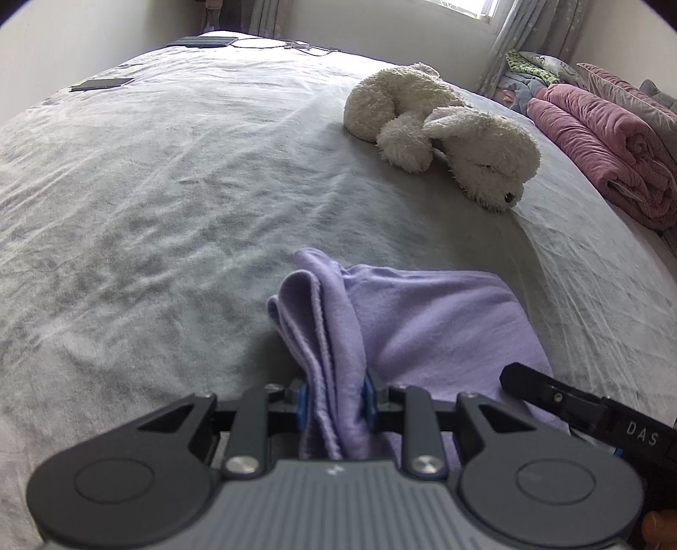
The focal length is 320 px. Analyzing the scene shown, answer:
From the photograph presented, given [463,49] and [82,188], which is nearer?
[82,188]

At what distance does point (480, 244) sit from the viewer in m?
0.285

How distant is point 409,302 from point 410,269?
60 mm

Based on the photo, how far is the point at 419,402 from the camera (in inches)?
3.68

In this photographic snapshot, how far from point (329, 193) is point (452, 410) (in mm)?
227

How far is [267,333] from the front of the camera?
175 mm

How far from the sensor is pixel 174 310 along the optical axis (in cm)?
17.0

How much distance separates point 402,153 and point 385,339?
9.63 inches

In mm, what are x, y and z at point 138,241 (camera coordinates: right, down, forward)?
(-143, -42, 198)

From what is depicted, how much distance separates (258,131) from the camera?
0.336 meters

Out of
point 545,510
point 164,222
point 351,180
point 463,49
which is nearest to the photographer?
point 545,510

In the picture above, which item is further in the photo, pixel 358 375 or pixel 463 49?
pixel 463 49

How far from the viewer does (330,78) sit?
611 millimetres

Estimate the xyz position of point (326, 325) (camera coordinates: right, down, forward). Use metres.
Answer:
(-0.004, 0.012, 0.144)

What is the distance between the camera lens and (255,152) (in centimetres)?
30.0

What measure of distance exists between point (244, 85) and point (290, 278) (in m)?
0.534

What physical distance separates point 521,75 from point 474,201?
5.994ft

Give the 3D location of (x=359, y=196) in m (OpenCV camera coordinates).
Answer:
(0.023, -0.094, 0.281)

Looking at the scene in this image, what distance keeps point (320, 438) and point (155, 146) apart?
0.346 m

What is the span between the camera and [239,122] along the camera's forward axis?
1.155 ft

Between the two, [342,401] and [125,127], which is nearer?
[342,401]

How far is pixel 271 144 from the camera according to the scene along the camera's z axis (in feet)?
1.040

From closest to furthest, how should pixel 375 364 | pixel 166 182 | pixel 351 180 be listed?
pixel 375 364 < pixel 166 182 < pixel 351 180
